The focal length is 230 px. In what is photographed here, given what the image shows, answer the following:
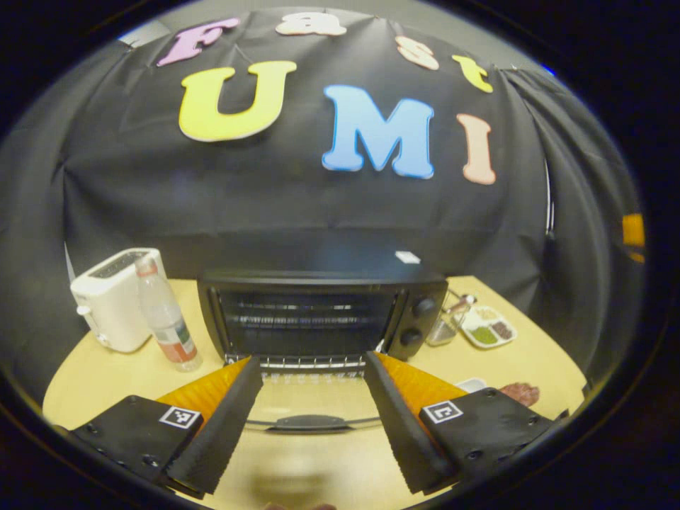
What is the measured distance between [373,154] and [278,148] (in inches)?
10.24

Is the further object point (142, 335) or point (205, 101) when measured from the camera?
point (205, 101)

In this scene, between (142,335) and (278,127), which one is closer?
(142,335)

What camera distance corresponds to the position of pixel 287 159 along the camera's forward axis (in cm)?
52.8

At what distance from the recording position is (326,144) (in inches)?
21.11

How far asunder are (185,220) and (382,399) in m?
0.648

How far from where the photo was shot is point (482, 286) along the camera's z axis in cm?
72.3

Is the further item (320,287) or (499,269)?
(499,269)

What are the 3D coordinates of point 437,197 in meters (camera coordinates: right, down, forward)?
(0.313, -0.202, 0.652)

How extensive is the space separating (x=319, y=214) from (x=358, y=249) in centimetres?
24.6

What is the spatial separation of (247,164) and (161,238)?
357mm

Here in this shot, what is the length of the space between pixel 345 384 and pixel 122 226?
774 mm

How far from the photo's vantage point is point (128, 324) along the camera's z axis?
0.266 meters

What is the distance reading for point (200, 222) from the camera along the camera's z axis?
532 mm

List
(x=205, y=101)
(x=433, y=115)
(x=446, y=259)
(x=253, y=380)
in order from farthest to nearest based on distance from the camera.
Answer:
(x=446, y=259) → (x=433, y=115) → (x=205, y=101) → (x=253, y=380)

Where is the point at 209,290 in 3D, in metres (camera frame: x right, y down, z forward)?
(-0.168, 0.053, 0.255)

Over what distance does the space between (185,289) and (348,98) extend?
2.548ft

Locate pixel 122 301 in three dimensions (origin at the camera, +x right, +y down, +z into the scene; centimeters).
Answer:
(-38.6, 9.5, 25.6)

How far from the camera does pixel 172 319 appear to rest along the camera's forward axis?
0.249 meters

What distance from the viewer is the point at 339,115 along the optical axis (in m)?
0.509

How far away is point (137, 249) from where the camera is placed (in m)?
0.385

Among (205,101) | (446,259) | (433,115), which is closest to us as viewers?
(205,101)

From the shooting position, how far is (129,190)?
42.0 cm
